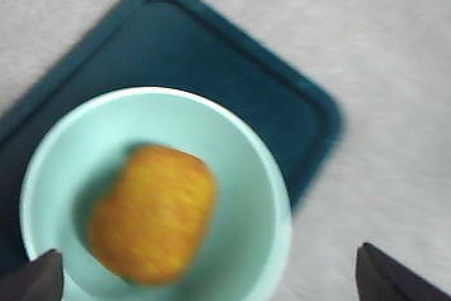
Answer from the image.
- Report the distance the bowl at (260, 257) lies ahead of the fingertips along the gripper's heading. Answer in cm.
= 13.1
- How far is the fruit displaced sideways from the gripper fingers in cm?
= 2.9 to the left
- I'm aiming for the bowl: left or right from here?
= right
- Advance the TCP 30 cm along its approach direction: would it remain short of the fruit?
= no
